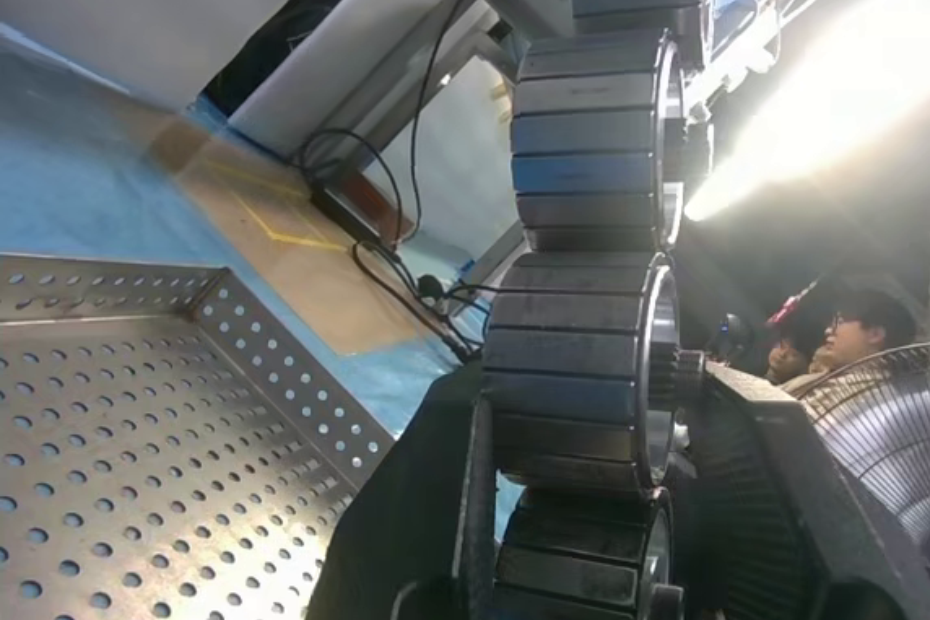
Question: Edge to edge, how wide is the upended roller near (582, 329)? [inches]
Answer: 1.2 in

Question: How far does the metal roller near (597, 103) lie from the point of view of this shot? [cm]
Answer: The metal roller near (597, 103) sits about 9.5 cm away.

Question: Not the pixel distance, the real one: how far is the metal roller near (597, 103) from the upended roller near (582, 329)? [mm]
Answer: The distance is about 35 mm.

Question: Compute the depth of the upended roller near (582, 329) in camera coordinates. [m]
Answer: The camera is 0.088 m from the upended roller near (582, 329).

